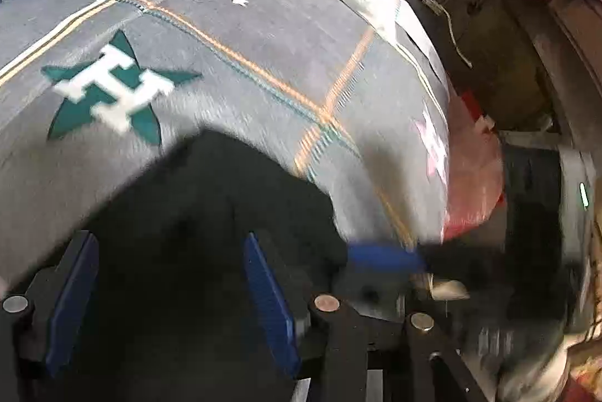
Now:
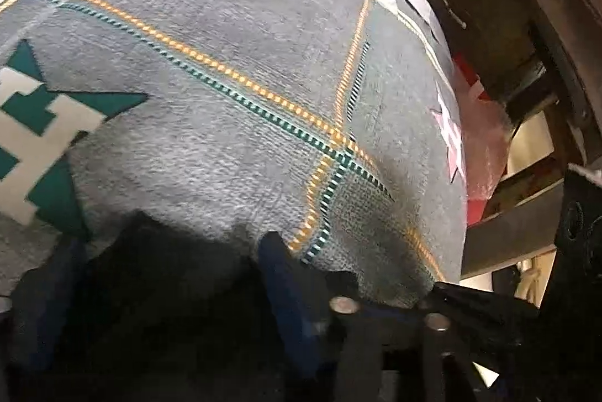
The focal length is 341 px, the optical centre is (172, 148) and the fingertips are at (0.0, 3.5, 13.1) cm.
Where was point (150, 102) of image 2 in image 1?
[203, 79]
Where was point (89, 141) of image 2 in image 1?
[164, 98]
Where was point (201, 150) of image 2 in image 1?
[232, 110]
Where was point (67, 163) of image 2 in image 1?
[150, 107]
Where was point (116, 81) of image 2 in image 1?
[182, 64]
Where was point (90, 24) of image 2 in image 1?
[165, 27]
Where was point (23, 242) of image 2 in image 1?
[119, 143]
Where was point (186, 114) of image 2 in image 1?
[225, 89]
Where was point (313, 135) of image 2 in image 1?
[308, 114]
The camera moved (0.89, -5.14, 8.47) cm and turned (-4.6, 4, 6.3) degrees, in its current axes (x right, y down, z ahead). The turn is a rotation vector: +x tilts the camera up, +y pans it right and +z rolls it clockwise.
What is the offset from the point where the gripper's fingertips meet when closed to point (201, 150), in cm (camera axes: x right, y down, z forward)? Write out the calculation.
Match in image 1: (232, 110)
Lens distortion: small
Corrected for the turn = (232, 110) rotated by (4.6, -4, -6.3) degrees = (202, 77)
Disparity in y = 77 - 150 = -73 px
Pixels from centre = 77 - 148 = -71 px
Depth = (focal length * move down - pixels from centre * move ahead) / disparity = (341 * (-5.14) - (-71) * 8.47) / (-73) = (-1752.74 - (-601.37)) / (-73) = -1151.37 / (-73) = 15.8 cm
Right of the camera = (x - centre x) * depth / focal length = (201 - 172) * 15.8 / 341 = 1.3 cm
Down from the camera = (y - centre y) * depth / focal length = (150 - 148) * 15.8 / 341 = 0.1 cm
Offset = (right, down, depth) - fingertips = (1.3, 0.1, 15.8) - (0.0, 3.5, 13.1) = (1.3, -3.4, 2.7) cm
If I closed now, would that point be between the fingertips? no
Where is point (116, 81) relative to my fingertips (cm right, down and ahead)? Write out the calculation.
Match in image 1: (182, 64)
Lens distortion: small
Corrected for the turn = (182, 64) rotated by (4.6, -4, -6.3) degrees = (147, 35)
Disparity in y = 35 - 81 = -46 px
Pixels from centre = 35 - 148 = -113 px
Depth = (focal length * move down - pixels from centre * move ahead) / disparity = (341 * (-5.14) - (-113) * 8.47) / (-46) = (-1752.74 - (-957.11)) / (-46) = -795.63 / (-46) = 17.3 cm
Right of the camera = (x - centre x) * depth / focal length = (116 - 172) * 17.3 / 341 = -2.8 cm
Down from the camera = (y - centre y) * depth / focal length = (81 - 148) * 17.3 / 341 = -3.4 cm
Offset = (right, down, depth) - fingertips = (-2.8, -3.4, 17.3) - (0.0, 3.5, 13.1) = (-2.8, -6.9, 4.2) cm
If I closed now, would that point be between the fingertips? no
